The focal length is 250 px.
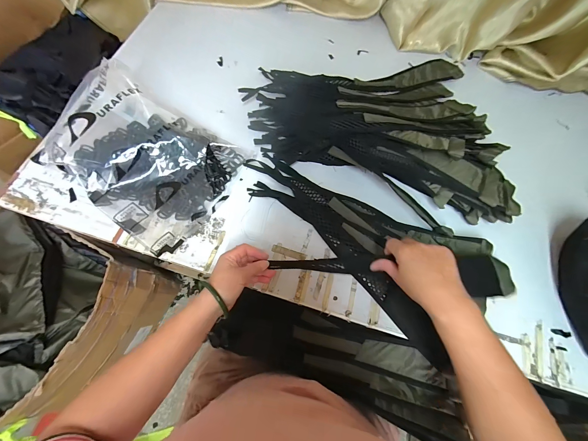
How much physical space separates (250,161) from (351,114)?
0.236 metres

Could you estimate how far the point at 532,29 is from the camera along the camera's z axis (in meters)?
0.637

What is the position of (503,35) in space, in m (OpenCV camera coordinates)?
(0.510, -0.452, 0.621)

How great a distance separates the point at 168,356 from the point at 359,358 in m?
0.320

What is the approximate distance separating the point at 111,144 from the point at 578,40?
109.1cm

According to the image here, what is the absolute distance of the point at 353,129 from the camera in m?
0.530

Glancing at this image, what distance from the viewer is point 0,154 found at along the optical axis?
0.958 m

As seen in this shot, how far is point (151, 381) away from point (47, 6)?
1.686 metres

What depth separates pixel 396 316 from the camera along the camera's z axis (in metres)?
0.468

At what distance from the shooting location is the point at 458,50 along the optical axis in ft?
2.290

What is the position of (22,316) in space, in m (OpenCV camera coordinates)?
(-0.683, 0.241, 0.642)

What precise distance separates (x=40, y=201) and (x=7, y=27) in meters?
1.220

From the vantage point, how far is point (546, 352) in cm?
45.5

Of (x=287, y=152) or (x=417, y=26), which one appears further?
(x=417, y=26)

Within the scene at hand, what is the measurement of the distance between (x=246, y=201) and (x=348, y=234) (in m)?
0.222

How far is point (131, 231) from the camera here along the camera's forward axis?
1.473ft

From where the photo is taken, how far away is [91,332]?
0.675 metres

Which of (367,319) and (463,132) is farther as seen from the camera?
(463,132)

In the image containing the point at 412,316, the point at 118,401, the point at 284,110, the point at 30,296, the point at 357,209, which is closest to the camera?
the point at 118,401

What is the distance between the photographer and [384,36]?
735 millimetres

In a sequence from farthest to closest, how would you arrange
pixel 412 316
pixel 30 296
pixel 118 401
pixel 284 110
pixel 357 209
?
pixel 30 296
pixel 284 110
pixel 357 209
pixel 412 316
pixel 118 401

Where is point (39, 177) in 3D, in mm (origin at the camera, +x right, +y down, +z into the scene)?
(-525, -90, 527)

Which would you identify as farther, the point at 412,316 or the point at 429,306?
the point at 412,316
